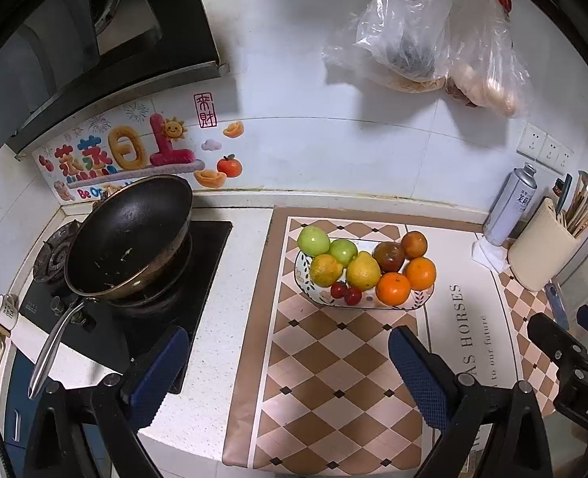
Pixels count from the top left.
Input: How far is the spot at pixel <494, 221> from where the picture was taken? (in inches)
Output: 19.4 inches.
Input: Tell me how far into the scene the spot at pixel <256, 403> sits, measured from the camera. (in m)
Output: 0.314 meters.
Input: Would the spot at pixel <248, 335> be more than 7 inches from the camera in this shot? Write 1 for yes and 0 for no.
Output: 1
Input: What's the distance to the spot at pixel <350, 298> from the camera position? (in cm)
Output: 39.8 centimeters.
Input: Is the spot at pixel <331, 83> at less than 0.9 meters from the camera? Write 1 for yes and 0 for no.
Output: 1
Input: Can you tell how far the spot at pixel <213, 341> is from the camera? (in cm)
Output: 38.5 centimeters.
